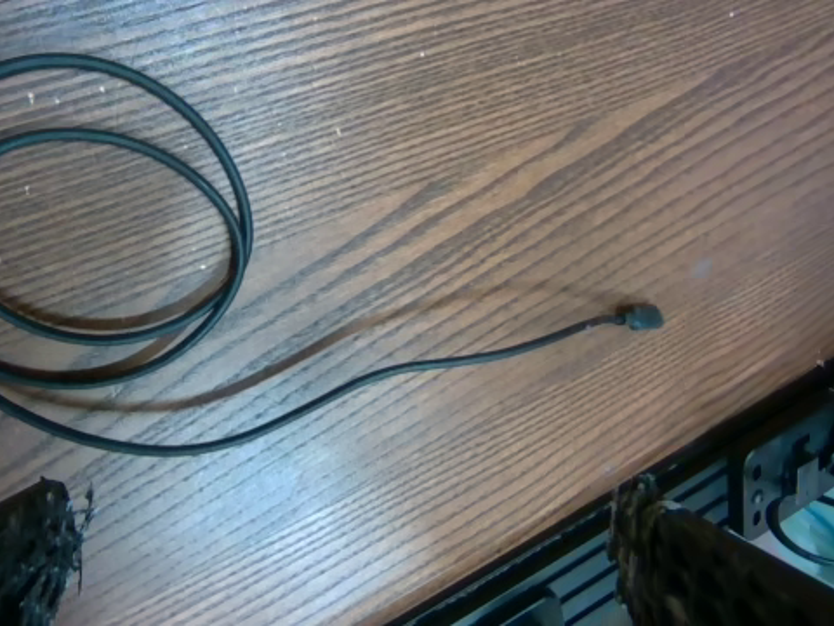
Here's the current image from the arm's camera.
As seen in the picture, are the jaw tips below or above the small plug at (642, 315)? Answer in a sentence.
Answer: The jaw tips appear below the small plug at (642, 315) in the picture.
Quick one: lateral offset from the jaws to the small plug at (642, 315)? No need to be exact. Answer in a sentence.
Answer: The lateral move that lines the hand up with the small plug at (642, 315) is 6 in right.
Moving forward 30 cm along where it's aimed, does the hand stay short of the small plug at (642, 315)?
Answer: nope
